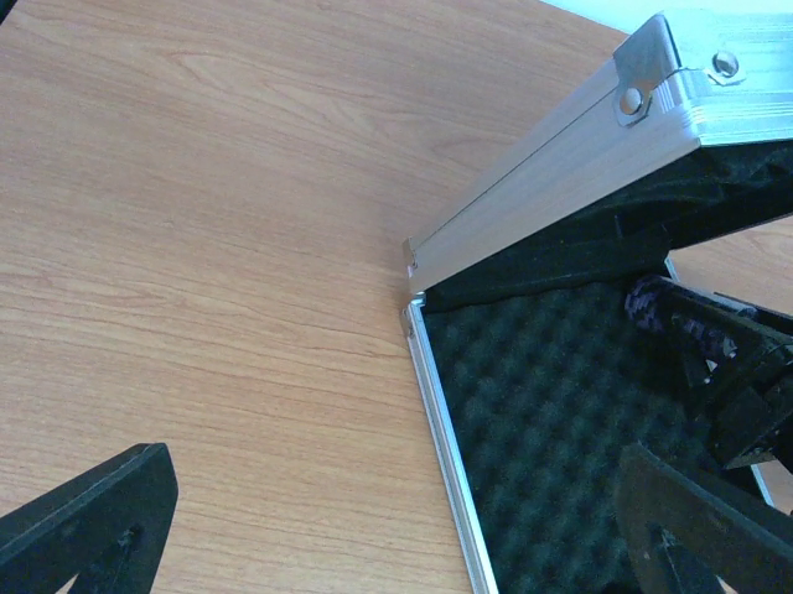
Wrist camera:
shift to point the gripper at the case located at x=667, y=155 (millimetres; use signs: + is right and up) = [66, 54]
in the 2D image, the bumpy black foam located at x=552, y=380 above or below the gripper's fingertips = above
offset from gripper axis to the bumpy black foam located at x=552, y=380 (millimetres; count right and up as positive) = [102, -109]
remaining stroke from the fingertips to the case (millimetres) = 49
